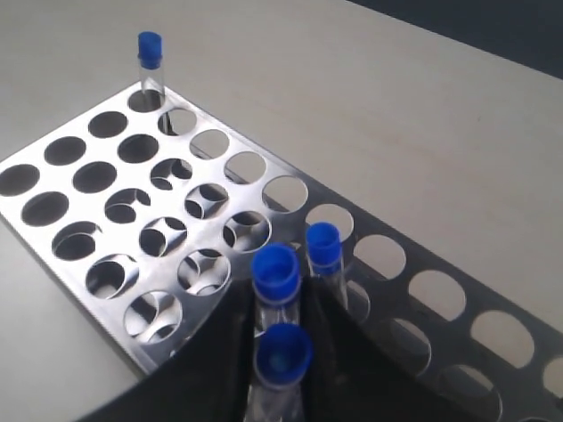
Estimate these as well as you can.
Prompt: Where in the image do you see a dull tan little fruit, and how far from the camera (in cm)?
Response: I can't find the dull tan little fruit in this picture.

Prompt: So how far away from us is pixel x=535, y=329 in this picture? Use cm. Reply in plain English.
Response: Along the camera's viewing axis, pixel x=535, y=329 is 16.4 cm out.

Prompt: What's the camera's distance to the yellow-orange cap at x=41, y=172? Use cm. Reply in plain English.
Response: I can't spot any yellow-orange cap.

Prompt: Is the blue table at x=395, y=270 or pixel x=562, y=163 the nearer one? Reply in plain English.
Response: I don't see a blue table.

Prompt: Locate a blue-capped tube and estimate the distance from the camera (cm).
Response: x=276, y=274, 10.7 cm

